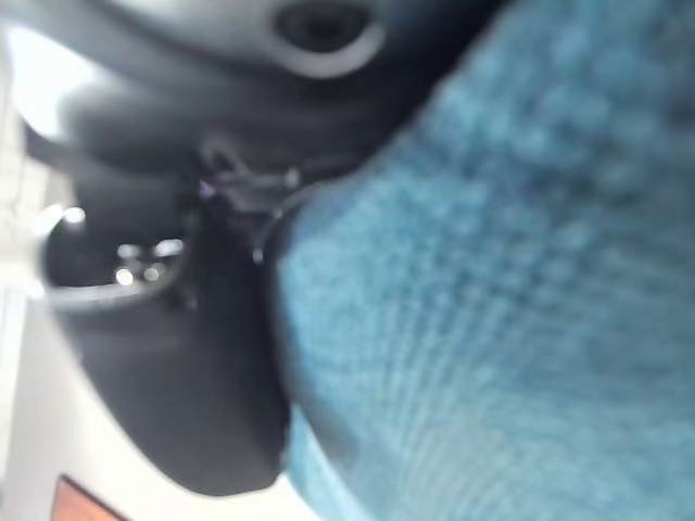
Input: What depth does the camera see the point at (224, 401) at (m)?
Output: 0.079
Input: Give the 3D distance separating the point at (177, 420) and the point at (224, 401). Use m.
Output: 0.012
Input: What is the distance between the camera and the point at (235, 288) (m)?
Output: 0.077
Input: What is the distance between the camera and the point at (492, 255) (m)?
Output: 0.049
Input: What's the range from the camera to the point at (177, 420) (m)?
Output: 0.079
